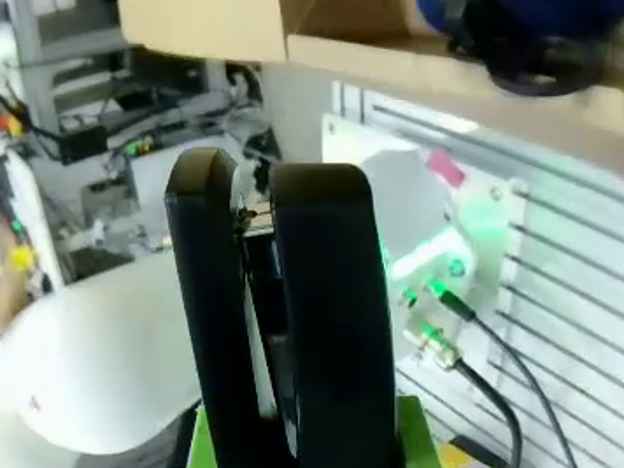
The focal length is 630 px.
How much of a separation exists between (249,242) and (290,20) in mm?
222

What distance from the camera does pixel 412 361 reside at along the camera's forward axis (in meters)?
0.663

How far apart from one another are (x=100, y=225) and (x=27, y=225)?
28.9 centimetres

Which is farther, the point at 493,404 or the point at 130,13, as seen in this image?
the point at 493,404

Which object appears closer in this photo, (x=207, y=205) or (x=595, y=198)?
(x=207, y=205)

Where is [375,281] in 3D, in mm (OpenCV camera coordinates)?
(11, 8, 109)

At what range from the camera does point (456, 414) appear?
0.644 m

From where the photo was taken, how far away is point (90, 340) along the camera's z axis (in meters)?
0.372

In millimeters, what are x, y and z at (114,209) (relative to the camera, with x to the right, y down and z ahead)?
(-706, -94, 2225)

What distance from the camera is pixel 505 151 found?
0.501 m

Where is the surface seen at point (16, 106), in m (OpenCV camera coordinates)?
(-0.894, -0.404, 1.788)

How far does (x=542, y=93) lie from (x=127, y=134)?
2034 millimetres

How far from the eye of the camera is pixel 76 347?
36.8 cm

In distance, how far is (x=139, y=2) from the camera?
0.408 m

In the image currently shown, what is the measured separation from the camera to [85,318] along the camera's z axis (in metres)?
0.382

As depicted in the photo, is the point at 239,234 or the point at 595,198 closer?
the point at 239,234

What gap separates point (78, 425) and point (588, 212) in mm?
388

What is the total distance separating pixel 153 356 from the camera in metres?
0.389

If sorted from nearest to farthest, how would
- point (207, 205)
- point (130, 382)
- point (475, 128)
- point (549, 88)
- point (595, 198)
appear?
point (207, 205), point (549, 88), point (130, 382), point (595, 198), point (475, 128)

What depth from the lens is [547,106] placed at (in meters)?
0.208

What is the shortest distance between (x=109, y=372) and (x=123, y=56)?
187.0 centimetres

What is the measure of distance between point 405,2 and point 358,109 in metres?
0.282

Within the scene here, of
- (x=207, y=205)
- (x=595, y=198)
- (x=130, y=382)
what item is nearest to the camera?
(x=207, y=205)
